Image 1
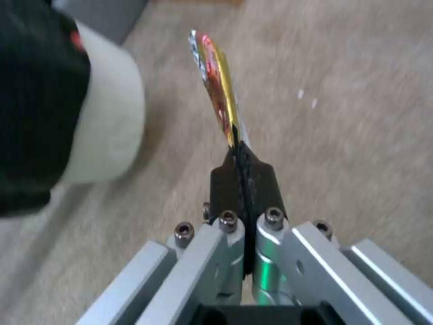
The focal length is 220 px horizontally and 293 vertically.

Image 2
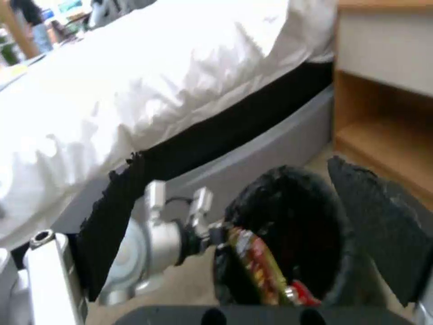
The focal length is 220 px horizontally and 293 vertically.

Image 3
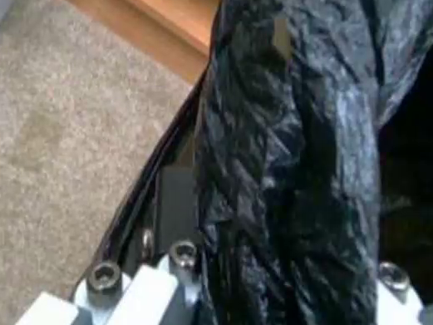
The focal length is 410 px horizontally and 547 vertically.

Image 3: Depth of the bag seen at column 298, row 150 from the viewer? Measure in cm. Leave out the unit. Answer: 9
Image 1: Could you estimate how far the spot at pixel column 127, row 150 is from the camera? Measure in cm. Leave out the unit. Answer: 42
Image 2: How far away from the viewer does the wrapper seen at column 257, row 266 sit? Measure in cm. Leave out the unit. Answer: 40
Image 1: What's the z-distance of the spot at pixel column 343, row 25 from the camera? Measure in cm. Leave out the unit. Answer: 43
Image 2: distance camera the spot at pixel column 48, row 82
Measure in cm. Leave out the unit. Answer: 62
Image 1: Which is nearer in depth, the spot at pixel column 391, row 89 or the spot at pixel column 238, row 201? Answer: spot at pixel column 238, row 201
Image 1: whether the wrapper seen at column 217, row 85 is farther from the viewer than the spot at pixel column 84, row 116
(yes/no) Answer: No.
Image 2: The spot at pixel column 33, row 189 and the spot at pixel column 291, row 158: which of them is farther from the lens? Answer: spot at pixel column 291, row 158
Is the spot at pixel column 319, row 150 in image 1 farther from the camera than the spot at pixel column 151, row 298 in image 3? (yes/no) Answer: Yes.
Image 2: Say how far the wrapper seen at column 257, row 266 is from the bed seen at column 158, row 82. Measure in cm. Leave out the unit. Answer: 45
